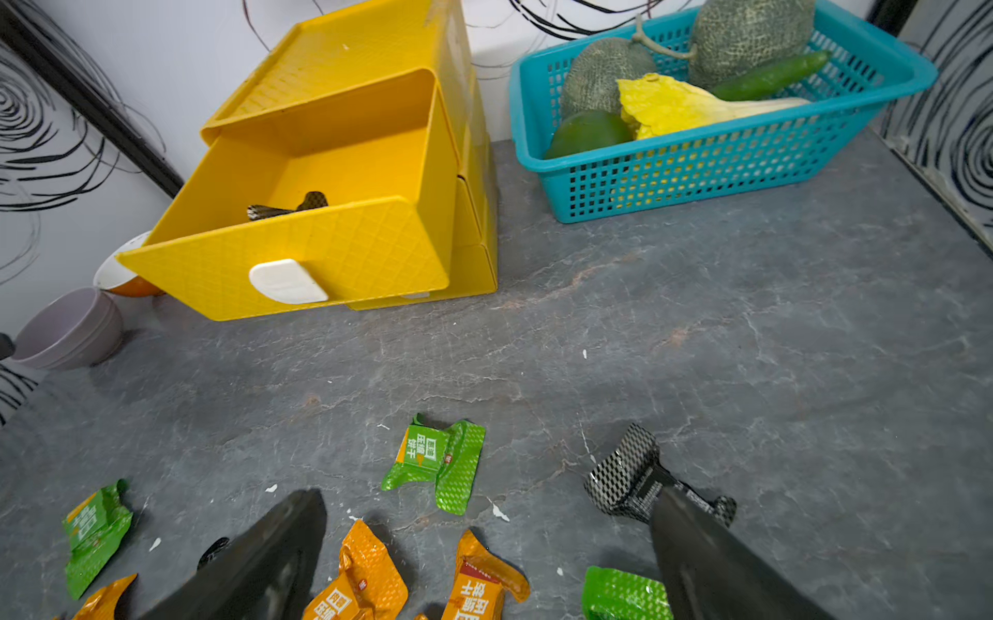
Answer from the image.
forward distance from the gripper tips along the tool axis to the green foil packet seen at [623, 592]: 57 millimeters.
offset from gripper axis to the green foil packet seen at [623, 592]: Right 84 millimeters, then down 156 millimeters.
